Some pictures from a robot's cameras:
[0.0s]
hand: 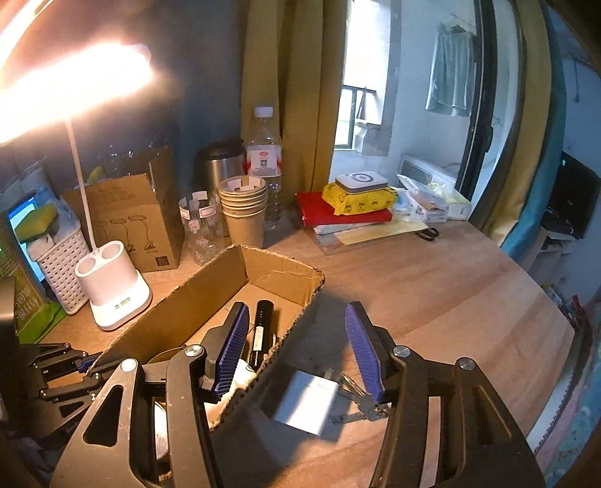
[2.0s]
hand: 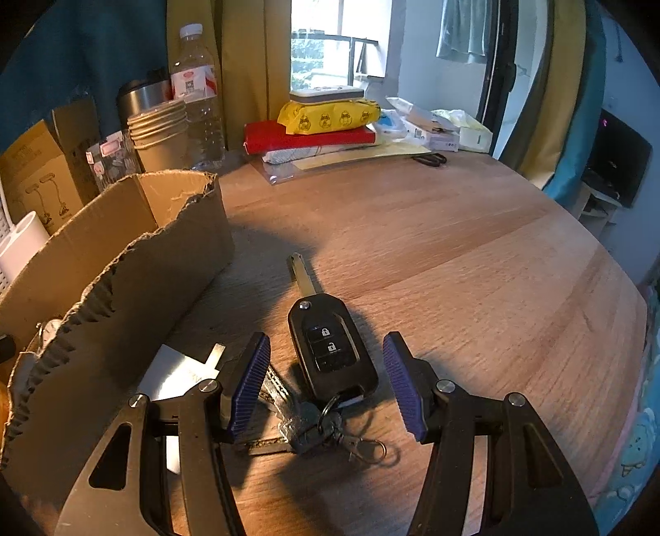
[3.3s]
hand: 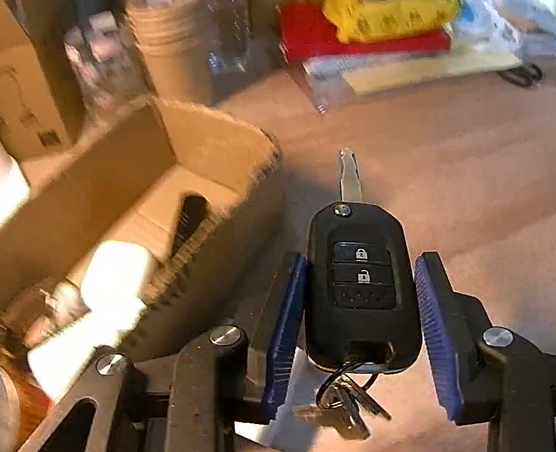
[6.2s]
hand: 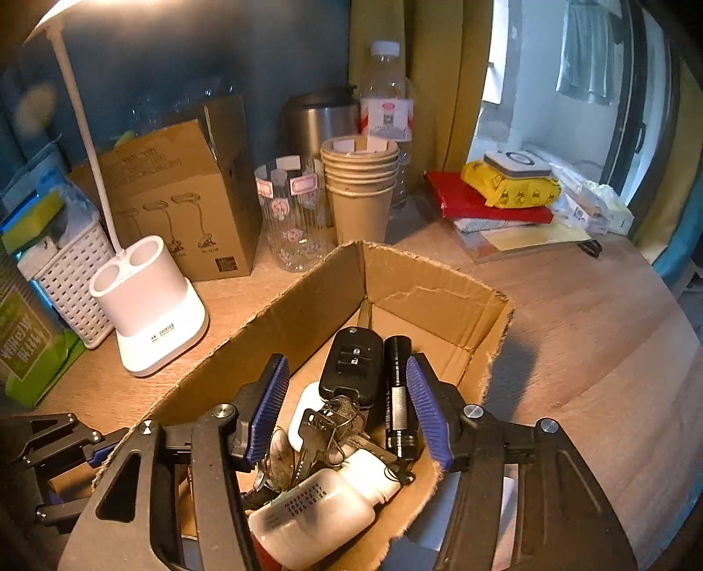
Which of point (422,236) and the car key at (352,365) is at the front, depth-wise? car key at (352,365)
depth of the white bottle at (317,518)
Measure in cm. 9.1
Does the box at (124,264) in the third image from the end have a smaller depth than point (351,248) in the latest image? Yes
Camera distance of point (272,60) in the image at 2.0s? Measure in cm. 28.2
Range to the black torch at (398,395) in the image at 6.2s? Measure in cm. 15.7
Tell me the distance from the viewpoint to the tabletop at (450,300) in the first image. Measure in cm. 29.5
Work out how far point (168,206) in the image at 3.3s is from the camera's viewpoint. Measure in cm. 29.1
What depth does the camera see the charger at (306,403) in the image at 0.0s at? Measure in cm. 17.0
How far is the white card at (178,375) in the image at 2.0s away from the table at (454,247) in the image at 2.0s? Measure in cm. 22.3
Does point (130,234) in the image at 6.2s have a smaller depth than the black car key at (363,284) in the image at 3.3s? No
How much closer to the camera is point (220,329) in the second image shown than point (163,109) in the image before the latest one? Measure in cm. 12.8
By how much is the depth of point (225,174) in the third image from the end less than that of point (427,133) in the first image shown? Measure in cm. 163.9
